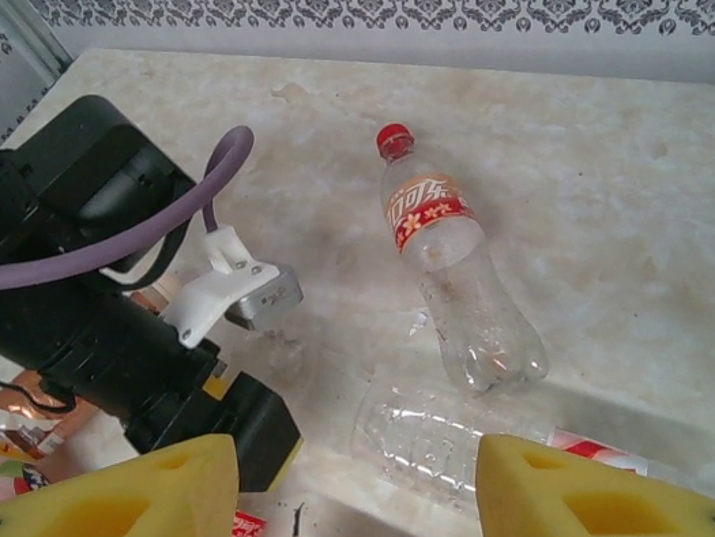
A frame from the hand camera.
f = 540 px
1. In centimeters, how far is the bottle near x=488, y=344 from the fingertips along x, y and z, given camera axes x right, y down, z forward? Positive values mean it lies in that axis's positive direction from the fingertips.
(8.3, 1.8, 24.0)
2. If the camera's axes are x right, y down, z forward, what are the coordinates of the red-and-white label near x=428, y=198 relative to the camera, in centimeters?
(5.3, -4.3, 38.6)
